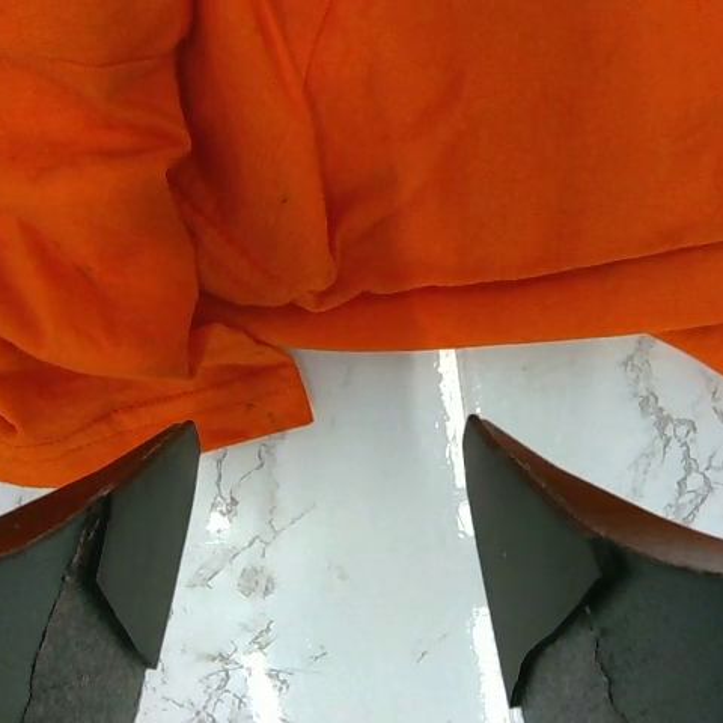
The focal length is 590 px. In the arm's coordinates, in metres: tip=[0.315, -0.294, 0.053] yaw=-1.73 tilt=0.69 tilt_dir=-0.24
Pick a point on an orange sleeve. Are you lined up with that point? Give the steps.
Orange sleeve: at (15, 134)
Going straight down, the gripper lands at: (320, 399)
Offset right in the image ~ -0.070 m
Offset up in the image ~ 0.073 m
Image right, in the arm's axes = (cos(yaw), sin(yaw)) = (cos(-1.73), sin(-1.73)) = (-0.159, -0.987)
Image up, in the arm's axes = (-sin(yaw), cos(yaw)) = (0.987, -0.159)
Move = offset right * image right + offset up * image up = -0.070 * (-0.159, -0.987) + 0.073 * (0.987, -0.159) = (0.083, 0.057) m
Target = tip + move = (0.315, -0.294) + (0.083, 0.057) = (0.398, -0.237) m
Length of the move = sqrt(0.083**2 + 0.057**2) = 0.101 m
Lined up (within 0.02 m)? 0.101 >= 0.02, so no
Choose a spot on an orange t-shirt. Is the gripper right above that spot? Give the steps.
Orange t-shirt: at (136, 196)
Going straight down, the gripper lands at: (320, 399)
Offset right in the image ~ -0.042 m
Offset up in the image ~ 0.059 m
Image right, in the arm's axes = (cos(yaw), sin(yaw)) = (cos(-1.73), sin(-1.73)) = (-0.159, -0.987)
Image up, in the arm's axes = (-sin(yaw), cos(yaw)) = (0.987, -0.159)
Move = offset right * image right + offset up * image up = -0.042 * (-0.159, -0.987) + 0.059 * (0.987, -0.159) = (0.065, 0.032) m
Target = tip + move = (0.315, -0.294) + (0.065, 0.032) = (0.380, -0.262) m
Length of the move = sqrt(0.065**2 + 0.032**2) = 0.072 m
Lined up (within 0.02 m)? 0.072 >= 0.02, so no
